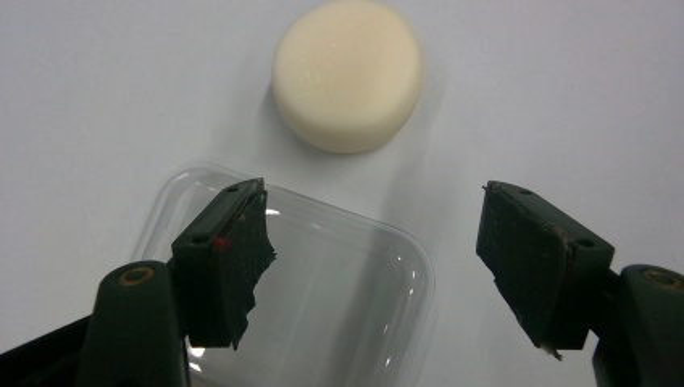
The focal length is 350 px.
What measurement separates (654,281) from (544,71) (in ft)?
0.45

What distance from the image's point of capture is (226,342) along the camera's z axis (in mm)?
72

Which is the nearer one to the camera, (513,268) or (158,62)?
(513,268)

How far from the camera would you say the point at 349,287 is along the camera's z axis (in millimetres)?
163

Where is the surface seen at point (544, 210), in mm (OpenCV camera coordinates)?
(47, 4, 81)

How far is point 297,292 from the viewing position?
16.6cm

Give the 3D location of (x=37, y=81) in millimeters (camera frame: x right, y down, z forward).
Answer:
(-180, -66, 205)

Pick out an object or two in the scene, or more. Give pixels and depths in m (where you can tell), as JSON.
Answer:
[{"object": "clear plastic tray", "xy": [339, 307]}, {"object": "disc", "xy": [347, 74], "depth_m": 0.142}]

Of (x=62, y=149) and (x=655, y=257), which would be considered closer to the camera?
(x=655, y=257)

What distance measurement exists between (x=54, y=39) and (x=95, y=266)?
0.464ft

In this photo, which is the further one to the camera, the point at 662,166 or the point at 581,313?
the point at 662,166

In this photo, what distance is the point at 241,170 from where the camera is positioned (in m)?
0.18

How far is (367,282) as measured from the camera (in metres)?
0.16

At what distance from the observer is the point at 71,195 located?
0.620 feet

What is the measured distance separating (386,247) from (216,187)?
9.0 centimetres

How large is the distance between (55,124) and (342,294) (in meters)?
0.19

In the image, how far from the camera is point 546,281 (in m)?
0.07

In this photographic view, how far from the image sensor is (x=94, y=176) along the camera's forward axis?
0.621ft
